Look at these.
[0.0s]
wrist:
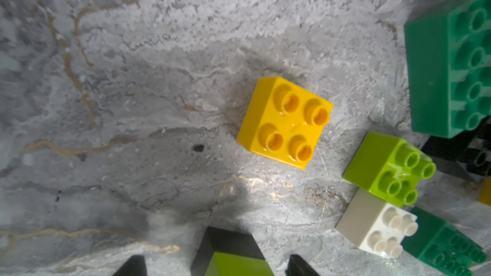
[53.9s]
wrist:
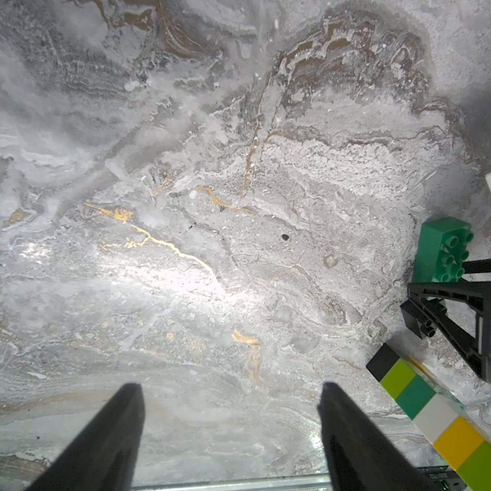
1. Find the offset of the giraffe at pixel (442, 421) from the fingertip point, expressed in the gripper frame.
17.0 centimeters to the right, 13.7 centimeters down and 8.0 centimeters forward in the hand's frame.
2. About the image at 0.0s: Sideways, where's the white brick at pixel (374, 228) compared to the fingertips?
That's 9.5 centimeters to the right.
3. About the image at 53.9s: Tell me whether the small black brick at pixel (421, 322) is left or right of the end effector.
It's right for the small black brick at pixel (421, 322).
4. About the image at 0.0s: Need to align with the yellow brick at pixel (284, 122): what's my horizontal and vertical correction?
Translate 3.0 centimeters to the right and 6.2 centimeters up.
